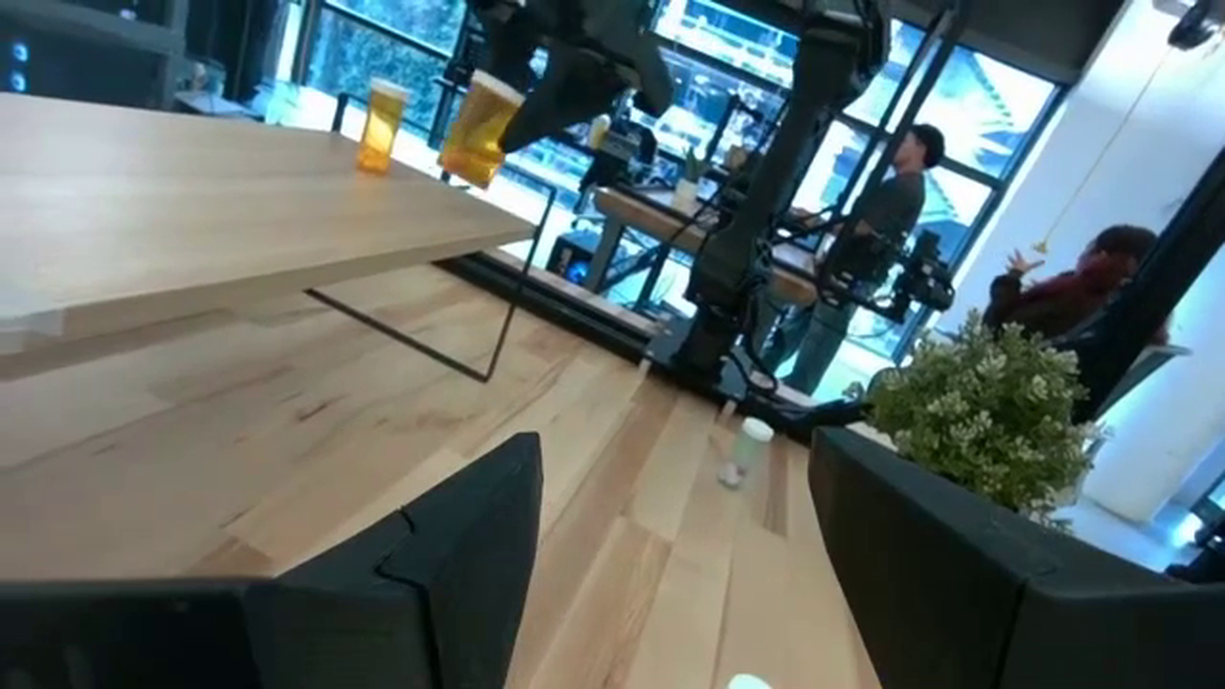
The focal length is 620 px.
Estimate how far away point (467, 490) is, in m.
0.080
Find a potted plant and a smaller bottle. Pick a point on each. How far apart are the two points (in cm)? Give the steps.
Potted plant: at (971, 410), depth ≈ 49.0 cm
Smaller bottle: at (755, 437), depth ≈ 53.4 cm
Gap across the image ≈ 16.6 cm
Depth gap = 53.4 − 49.0 = 4.4 cm
Total distance = √(gap across the image² + depth gap²) = √(16.6² + 4.4²) = 17.2 cm
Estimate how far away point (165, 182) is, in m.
0.280
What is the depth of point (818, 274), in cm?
221.6
